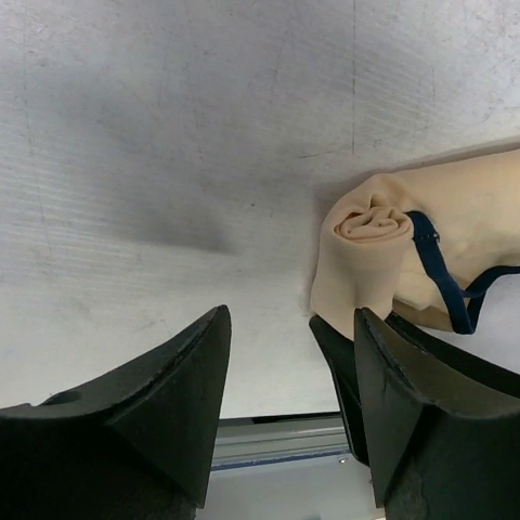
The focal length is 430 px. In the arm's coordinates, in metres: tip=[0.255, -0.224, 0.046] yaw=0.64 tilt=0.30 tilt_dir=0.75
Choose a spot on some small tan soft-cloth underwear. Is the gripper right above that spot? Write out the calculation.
Small tan soft-cloth underwear: at (510, 208)
Where the gripper would land: (271, 246)
Error right in the image: about 0.099 m
Error up in the image: about 0.007 m
Image right, in the arm's axes = (cos(yaw), sin(yaw)) = (cos(0.64), sin(0.64)) = (0.802, 0.597)
Image up, in the arm's axes = (-sin(yaw), cos(yaw)) = (-0.597, 0.802)
Move = error right * image right + error up * image up = 0.099 * (0.802, 0.597) + 0.007 * (-0.597, 0.802) = (0.075, 0.065) m
New position = tip + move = (0.255, -0.224) + (0.075, 0.065) = (0.330, -0.159) m
Length of the move = sqrt(0.075^2 + 0.065^2) = 0.099 m
Lined up (within 0.02 m)? 0.099 >= 0.02, so no
